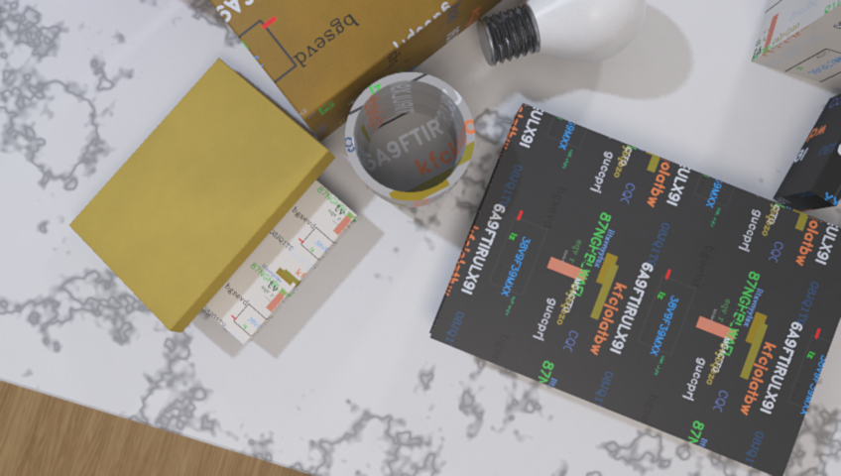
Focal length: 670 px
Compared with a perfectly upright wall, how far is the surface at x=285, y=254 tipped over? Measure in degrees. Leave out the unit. 90
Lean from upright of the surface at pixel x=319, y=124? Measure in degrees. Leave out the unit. 0
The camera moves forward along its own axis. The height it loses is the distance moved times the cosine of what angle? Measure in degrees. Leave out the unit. 3
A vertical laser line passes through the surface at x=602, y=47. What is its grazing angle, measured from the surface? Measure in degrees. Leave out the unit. 25
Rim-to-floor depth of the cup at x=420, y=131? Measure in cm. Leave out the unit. 5
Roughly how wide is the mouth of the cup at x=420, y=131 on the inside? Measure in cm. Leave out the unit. 5
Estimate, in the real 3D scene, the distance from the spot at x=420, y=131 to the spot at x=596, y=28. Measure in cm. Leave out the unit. 10
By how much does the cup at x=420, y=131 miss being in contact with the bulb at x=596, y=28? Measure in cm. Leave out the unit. 3
